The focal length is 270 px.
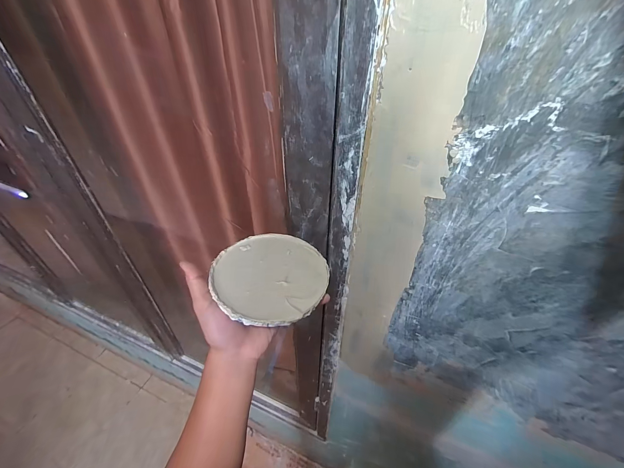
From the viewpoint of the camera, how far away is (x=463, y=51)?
227 mm

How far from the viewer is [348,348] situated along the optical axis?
1.860 feet

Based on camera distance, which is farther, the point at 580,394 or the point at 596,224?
the point at 580,394

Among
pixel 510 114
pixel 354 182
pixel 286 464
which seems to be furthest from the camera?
pixel 286 464

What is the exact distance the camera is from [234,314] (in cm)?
29.4

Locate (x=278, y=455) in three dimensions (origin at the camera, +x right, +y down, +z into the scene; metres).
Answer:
(-0.157, 1.032, 1.238)

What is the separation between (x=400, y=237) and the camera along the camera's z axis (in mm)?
361

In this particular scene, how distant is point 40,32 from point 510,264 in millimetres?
968

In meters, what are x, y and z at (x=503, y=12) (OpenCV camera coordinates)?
(0.148, -0.171, 0.205)

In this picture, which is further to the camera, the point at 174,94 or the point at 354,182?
the point at 174,94

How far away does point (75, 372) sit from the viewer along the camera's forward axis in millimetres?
1437

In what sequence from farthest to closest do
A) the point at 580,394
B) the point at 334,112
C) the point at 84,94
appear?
the point at 84,94 → the point at 580,394 → the point at 334,112

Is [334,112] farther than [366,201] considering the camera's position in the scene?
No

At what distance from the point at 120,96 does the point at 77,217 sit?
34.6cm

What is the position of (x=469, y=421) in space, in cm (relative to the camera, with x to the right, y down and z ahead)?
(32.4, 38.6, 54.6)

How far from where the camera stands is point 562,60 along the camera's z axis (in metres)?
0.208

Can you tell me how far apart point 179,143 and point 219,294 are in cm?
63.0

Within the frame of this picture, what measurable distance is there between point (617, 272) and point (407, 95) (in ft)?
0.947

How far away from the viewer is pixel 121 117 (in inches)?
28.78

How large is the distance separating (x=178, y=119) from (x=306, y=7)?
59.6 centimetres

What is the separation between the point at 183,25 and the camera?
0.511 meters

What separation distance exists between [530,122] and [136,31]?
0.788 meters

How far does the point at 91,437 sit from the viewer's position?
4.083 ft
